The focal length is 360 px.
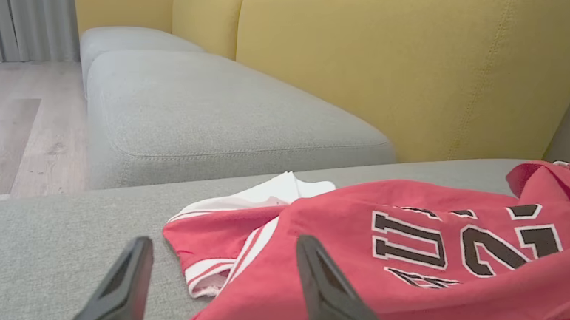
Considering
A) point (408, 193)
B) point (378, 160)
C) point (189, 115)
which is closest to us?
point (408, 193)

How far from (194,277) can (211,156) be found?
14.73 inches

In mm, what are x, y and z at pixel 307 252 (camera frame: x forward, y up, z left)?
(98, -25, -6)

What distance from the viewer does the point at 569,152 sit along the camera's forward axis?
850 mm

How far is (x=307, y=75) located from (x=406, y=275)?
95.9cm

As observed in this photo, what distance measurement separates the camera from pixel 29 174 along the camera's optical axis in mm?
1069

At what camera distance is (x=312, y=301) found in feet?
0.288

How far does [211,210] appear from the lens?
273 millimetres

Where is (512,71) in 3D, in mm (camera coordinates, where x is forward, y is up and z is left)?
(707, 146, -383)

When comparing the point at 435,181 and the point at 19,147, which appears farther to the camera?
the point at 19,147

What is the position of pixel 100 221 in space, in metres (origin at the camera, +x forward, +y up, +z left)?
(0.265, -0.047, 0.146)

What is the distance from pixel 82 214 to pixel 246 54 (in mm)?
1311

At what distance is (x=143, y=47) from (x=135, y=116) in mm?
1035

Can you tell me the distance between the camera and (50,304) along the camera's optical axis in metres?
0.176

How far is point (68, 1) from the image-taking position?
9.559 ft

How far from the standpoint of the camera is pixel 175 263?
227mm

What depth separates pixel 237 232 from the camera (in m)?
0.252

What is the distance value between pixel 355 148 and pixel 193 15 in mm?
1712

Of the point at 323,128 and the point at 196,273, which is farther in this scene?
the point at 323,128

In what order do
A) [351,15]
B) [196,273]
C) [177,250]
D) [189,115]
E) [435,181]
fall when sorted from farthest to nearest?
[351,15]
[189,115]
[435,181]
[177,250]
[196,273]

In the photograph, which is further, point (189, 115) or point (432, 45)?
point (432, 45)

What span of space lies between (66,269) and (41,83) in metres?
2.530

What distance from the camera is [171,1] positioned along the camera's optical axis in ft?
8.249
